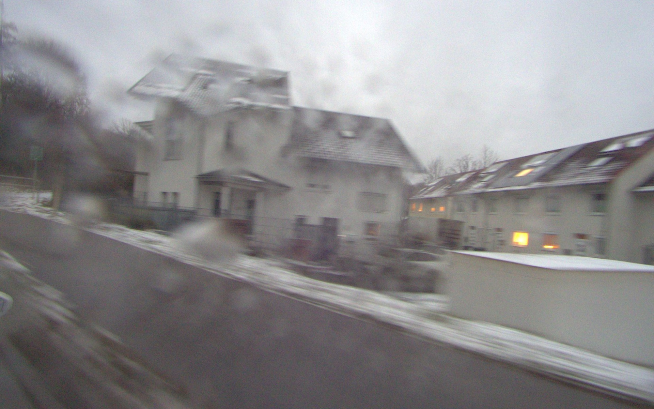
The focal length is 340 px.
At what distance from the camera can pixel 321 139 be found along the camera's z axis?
20.3 meters

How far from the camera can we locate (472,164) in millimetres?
65646

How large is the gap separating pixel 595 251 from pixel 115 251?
26.4 meters

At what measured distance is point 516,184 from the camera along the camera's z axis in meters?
28.6

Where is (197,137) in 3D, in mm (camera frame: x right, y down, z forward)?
(-6566, -3645, 16771)

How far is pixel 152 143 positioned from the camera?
62.6ft

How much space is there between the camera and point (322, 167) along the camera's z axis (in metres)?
19.1

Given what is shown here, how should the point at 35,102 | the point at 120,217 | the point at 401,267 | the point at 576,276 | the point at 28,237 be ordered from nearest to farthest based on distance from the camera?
the point at 401,267 → the point at 576,276 → the point at 28,237 → the point at 120,217 → the point at 35,102

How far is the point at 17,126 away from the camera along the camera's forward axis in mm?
25894

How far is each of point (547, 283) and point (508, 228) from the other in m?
25.4

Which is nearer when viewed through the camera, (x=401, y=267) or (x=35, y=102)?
(x=401, y=267)

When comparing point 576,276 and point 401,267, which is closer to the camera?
point 401,267

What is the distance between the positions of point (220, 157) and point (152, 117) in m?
5.21

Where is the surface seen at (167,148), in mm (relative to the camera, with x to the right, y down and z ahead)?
(-8869, -3453, 18497)

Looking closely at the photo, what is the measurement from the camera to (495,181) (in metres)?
33.4

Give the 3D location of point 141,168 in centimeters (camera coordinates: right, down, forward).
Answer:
(-1176, -275, 2109)

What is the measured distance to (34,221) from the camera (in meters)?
10.7

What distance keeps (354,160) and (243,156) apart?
6078 mm

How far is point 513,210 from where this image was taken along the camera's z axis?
1148 inches

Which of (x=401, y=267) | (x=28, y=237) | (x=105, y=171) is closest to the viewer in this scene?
(x=401, y=267)

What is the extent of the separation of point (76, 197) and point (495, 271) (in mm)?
16793

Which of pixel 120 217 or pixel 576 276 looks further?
pixel 120 217

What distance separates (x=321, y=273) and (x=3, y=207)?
14.2 meters
